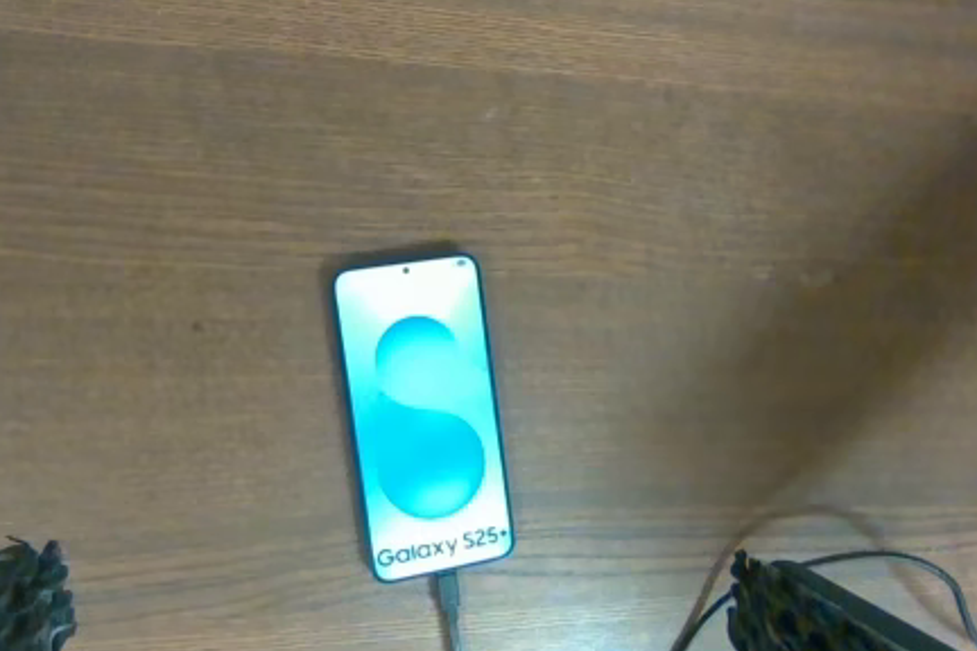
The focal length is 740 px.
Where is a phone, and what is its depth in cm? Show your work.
Location: (405, 301)
Edge pixels: (403, 261), (444, 568)
Size in the image = sqrt((444 - 403)**2 + (568 - 261)**2) = 310 px
Real size ~ 15.6 cm
Distance from the camera = focal length * real size / size in the image = 740 * 15.6 / 310 = 37.2 cm
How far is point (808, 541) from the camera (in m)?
0.433
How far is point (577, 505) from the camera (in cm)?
39.7
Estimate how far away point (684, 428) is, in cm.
41.2
